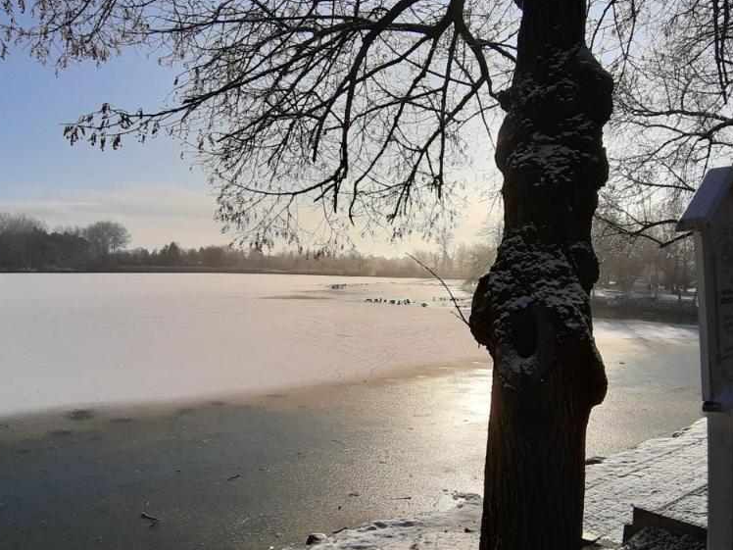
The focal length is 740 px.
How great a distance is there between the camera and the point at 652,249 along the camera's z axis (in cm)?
3372

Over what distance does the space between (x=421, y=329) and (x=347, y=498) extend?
2076 centimetres

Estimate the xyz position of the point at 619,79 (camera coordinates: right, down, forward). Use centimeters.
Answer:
(237, -183, 698)

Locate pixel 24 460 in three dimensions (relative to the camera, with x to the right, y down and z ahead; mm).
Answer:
(-4882, 2651, 10528)

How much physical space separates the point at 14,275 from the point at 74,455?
196 feet

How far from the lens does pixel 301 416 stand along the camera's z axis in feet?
44.3

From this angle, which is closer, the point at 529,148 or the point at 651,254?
the point at 529,148

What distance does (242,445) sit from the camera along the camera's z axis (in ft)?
37.3

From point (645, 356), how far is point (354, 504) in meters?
17.7

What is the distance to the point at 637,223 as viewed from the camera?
34.8 ft

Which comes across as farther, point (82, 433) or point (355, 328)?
point (355, 328)

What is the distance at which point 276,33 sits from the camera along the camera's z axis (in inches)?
210

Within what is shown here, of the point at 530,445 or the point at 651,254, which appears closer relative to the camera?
the point at 530,445

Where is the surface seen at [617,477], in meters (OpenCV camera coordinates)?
(2.68, 2.17, 7.84)

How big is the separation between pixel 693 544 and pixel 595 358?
2801 millimetres

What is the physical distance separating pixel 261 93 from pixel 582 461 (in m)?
3.71

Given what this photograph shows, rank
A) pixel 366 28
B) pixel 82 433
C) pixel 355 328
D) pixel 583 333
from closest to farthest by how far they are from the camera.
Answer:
pixel 583 333
pixel 366 28
pixel 82 433
pixel 355 328

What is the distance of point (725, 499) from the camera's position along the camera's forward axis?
276 cm

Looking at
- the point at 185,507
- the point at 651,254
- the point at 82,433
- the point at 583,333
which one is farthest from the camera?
the point at 651,254

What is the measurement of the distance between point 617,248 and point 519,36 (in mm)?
8205

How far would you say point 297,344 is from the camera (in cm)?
2311

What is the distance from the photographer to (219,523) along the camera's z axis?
8.16m

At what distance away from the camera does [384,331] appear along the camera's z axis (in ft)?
92.1
